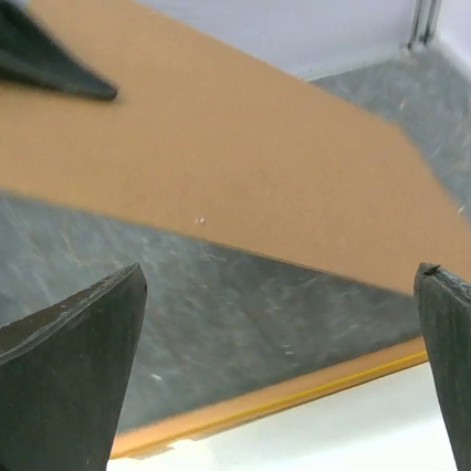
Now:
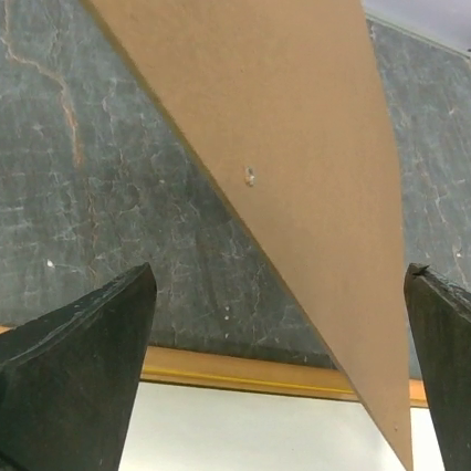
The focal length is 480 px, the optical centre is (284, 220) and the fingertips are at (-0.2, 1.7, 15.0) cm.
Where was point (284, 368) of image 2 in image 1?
[349, 364]
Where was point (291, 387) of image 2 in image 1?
[360, 375]
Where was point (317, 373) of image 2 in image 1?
[376, 355]
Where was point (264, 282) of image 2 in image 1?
[306, 314]
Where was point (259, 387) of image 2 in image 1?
[335, 387]
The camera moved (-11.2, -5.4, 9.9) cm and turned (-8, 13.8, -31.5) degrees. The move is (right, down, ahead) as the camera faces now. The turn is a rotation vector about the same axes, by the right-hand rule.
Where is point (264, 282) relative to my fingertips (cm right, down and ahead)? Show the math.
In image 1: (306, 314)
Lens distortion: small
With the camera's turn undone = (306, 314) rotated by (8, -13.8, 31.5) degrees = (160, 217)
Shift in x = 160 - 264 = -104 px
Pixels from centre = 160 - 284 = -124 px
Depth = (focal length × move right - pixels from centre × move ahead) / shift = (480 × (-11.2) - (-124) × 9.9) / (-104) = (-5376 - (-1227.6)) / (-104) = -4148.4 / (-104) = 39.9 cm
Right of the camera = (x - centre x) × depth / focal length = (264 - 284) × 39.9 / 480 = -1.7 cm
Down from the camera = (y - centre y) × depth / focal length = (282 - 220) × 39.9 / 480 = 5.2 cm
From the fingertips = (right, down, depth) - fingertips = (-1.7, 5.2, 39.9) - (-0.2, 1.7, 15.0) = (-1.5, 3.5, 24.9) cm
Would closing now pinch that exact spot? no
